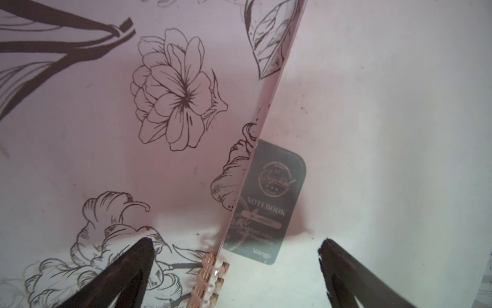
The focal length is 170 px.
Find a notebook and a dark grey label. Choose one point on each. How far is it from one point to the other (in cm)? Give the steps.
Notebook: pixel (137, 87), depth: about 9.8 cm
Dark grey label: pixel (264, 210), depth: about 10.3 cm
Difference in the image plane: about 9.9 cm
Depth difference = 10.3 - 9.8 = 0.5 cm
Straight-line distance = sqrt(difference in the image plane^2 + depth difference^2) = sqrt(9.9^2 + 0.5^2) = 9.9 cm
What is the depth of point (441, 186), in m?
0.11
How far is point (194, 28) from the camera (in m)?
0.10
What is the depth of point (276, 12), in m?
0.10
